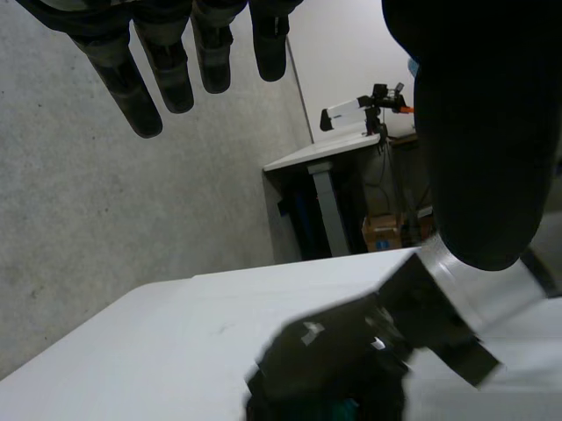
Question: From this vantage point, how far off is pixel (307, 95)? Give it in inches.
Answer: 98 inches

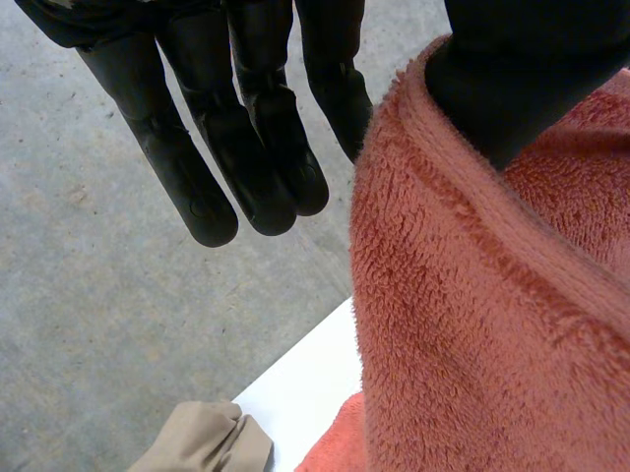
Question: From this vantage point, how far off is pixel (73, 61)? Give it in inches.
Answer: 24 inches

